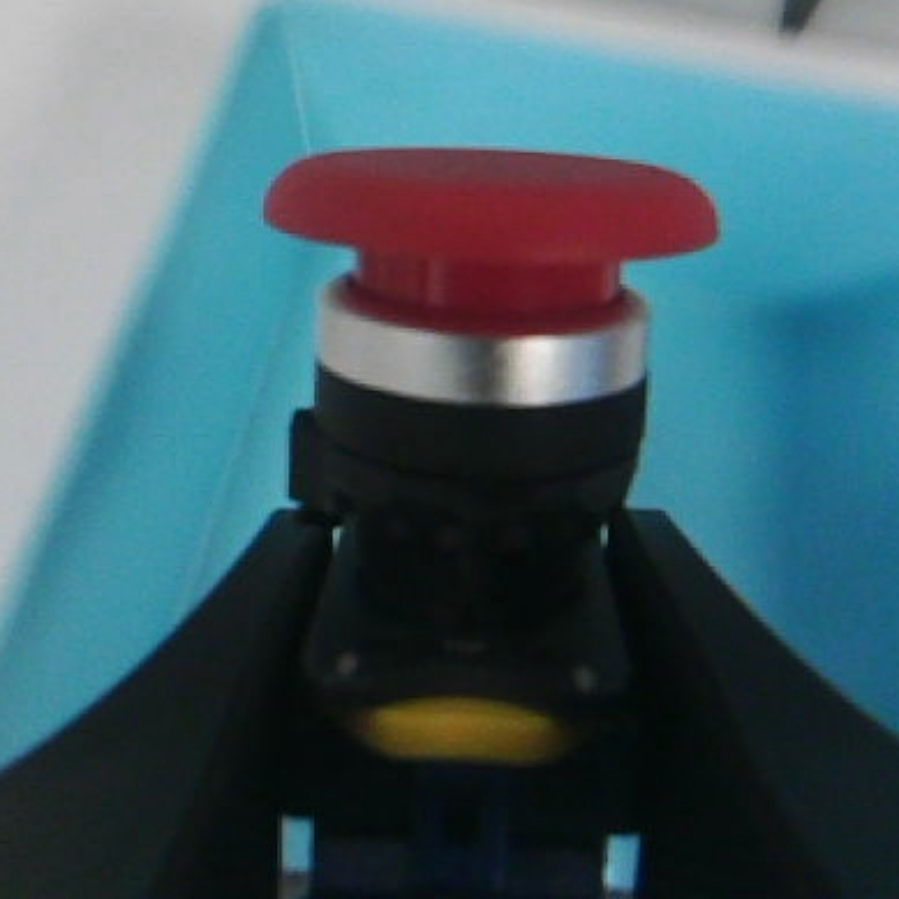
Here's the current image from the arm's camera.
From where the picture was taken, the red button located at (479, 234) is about 3 inches away.
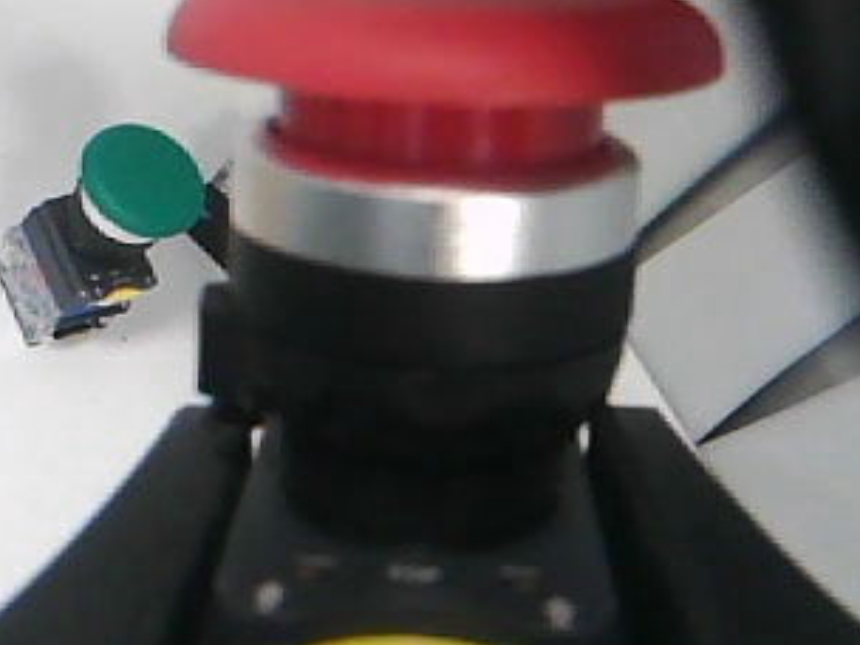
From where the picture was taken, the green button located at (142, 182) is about 16 inches away.
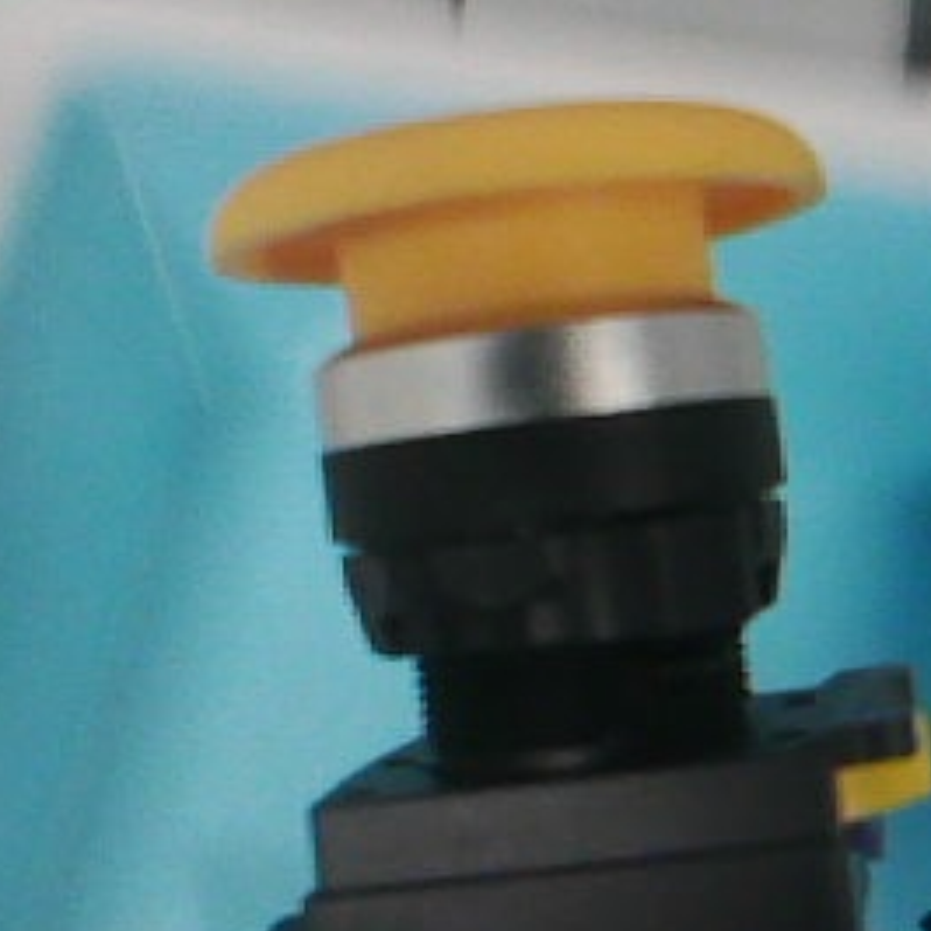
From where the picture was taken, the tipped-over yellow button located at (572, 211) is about 4 inches away.
